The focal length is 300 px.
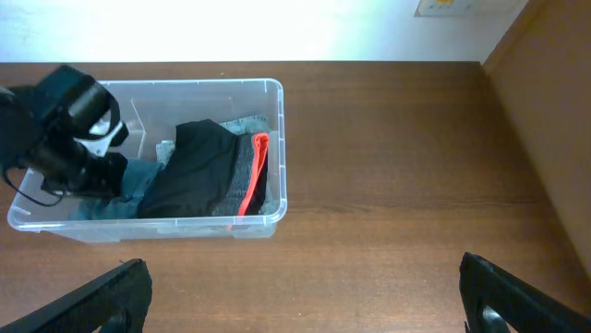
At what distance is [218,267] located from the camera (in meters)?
0.513

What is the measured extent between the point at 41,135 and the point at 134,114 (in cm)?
29.1

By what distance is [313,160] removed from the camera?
630mm

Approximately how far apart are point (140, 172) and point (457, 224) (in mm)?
590

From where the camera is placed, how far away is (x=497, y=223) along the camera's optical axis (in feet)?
1.879

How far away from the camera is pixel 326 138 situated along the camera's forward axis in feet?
2.173

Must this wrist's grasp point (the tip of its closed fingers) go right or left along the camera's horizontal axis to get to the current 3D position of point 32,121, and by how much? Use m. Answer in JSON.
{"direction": "left", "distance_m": 0.269}

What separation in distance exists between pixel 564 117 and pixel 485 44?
0.925ft

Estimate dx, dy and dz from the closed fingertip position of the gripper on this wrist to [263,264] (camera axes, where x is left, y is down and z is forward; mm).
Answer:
(50, 135, 424)

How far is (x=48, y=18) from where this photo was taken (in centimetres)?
65.6

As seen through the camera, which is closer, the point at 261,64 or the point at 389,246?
the point at 389,246

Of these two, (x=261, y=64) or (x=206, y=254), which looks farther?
(x=261, y=64)

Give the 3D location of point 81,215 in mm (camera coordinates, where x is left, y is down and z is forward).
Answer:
(353, 83, 497)

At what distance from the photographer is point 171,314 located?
47.2 centimetres

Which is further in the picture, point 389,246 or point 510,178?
point 510,178

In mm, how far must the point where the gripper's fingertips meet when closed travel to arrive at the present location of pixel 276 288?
439

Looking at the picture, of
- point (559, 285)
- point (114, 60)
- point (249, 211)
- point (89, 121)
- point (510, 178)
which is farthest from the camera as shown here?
point (114, 60)

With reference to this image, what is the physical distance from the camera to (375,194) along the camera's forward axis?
23.37 inches

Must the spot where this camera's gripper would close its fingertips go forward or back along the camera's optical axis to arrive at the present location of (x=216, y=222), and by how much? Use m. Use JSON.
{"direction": "forward", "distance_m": 0.316}

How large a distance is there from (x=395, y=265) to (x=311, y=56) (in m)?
0.541

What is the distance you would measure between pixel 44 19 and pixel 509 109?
1094 mm

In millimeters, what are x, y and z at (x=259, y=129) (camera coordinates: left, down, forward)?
(63, -70, 577)

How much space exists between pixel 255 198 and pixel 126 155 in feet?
1.024

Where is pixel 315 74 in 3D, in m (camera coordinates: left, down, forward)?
(-0.057, -0.232, 0.765)

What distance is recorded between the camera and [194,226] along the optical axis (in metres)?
0.413

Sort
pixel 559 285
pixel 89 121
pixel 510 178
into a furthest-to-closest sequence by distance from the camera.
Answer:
pixel 510 178
pixel 559 285
pixel 89 121

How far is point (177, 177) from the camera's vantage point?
0.500 metres
